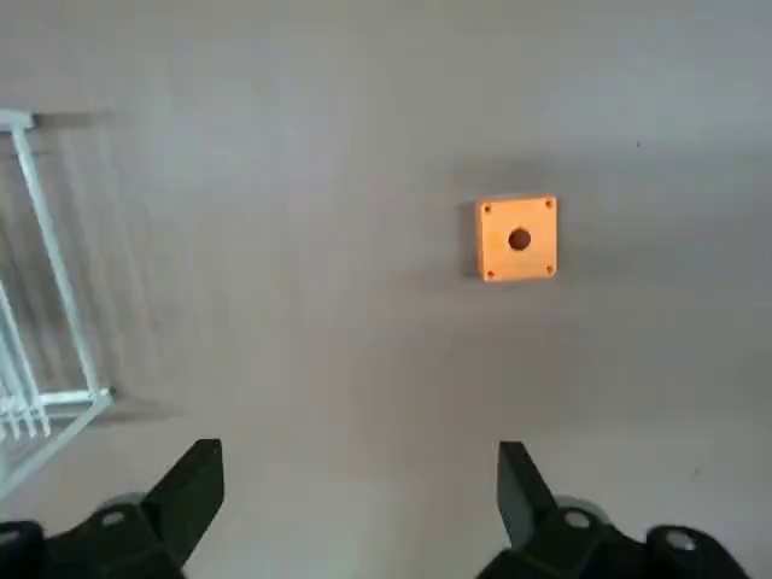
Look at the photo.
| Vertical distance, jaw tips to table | 343 millimetres |
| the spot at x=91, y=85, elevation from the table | 0 millimetres |
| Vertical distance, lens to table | 479 millimetres |
